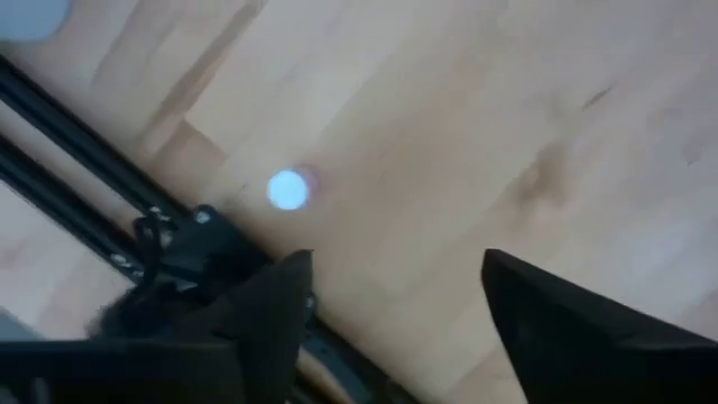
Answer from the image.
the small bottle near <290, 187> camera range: 9.5 in
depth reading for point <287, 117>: 11.6 in
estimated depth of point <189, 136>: 11.9 in
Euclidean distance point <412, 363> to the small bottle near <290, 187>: 7.9 in
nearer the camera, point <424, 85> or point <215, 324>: Point <215, 324>
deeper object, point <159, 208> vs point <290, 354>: Point <159, 208>
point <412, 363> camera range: 13.0 in
